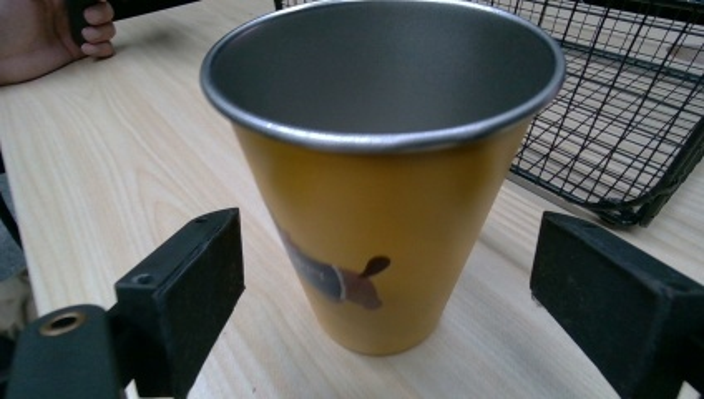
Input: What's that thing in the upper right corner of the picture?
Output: It's a black wire mesh basket.
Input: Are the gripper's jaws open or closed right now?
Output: Open.
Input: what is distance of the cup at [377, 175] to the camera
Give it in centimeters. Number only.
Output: 6.8
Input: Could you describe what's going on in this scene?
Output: A yellow-orange cup with a silver rim and a brown animal design stands on a light wood-grain table, between two dark gripper jaws. Behind it is a black wire basket, and someone's hand holding a dark object is visible at the upper left.
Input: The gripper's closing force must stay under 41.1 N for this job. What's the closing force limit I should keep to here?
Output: 41.1 N
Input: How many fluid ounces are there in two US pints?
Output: 32 US fluid ounces
